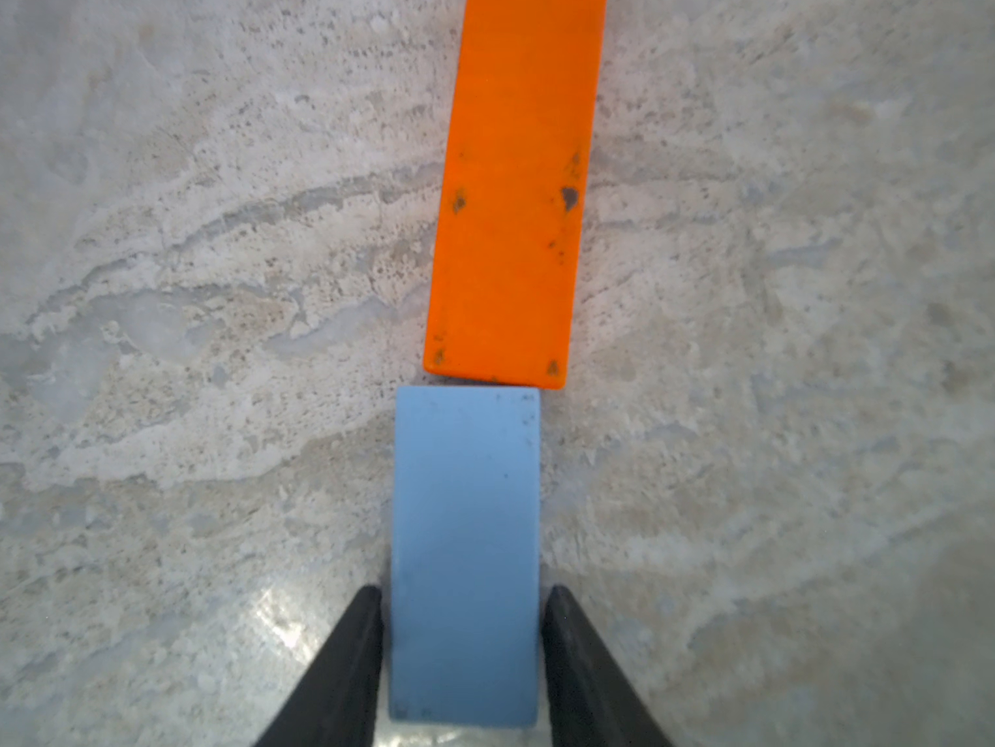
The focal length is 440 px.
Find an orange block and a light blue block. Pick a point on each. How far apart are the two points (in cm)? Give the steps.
Orange block: at (526, 81), depth: about 8.9 cm
Light blue block: at (466, 430), depth: about 8.6 cm
Difference across the image: about 6.7 cm
Depth difference = 8.9 - 8.6 = 0.3 cm
Total distance = sqrt(difference across the image^2 + depth difference^2) = sqrt(6.7^2 + 0.3^2) = 6.7 cm
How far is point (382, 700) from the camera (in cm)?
9.7
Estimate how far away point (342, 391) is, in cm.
10.1
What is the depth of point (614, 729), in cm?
5.9
